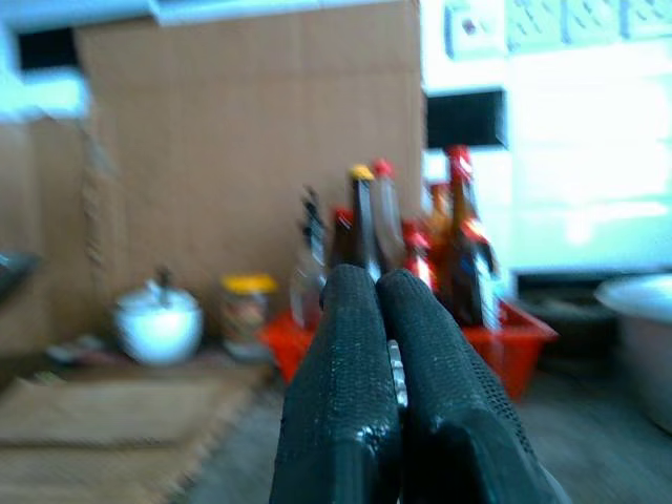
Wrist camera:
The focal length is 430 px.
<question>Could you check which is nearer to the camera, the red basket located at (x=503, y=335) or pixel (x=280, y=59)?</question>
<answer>red basket located at (x=503, y=335)</answer>
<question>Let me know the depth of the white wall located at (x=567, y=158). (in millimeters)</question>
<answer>656</answer>
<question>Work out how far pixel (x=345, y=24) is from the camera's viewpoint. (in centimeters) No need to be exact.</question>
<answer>66</answer>
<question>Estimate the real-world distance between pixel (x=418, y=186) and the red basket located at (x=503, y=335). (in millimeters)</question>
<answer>298</answer>
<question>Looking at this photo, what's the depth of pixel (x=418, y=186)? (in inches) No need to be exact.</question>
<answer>26</answer>
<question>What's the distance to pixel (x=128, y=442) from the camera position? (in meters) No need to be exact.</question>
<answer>0.39</answer>
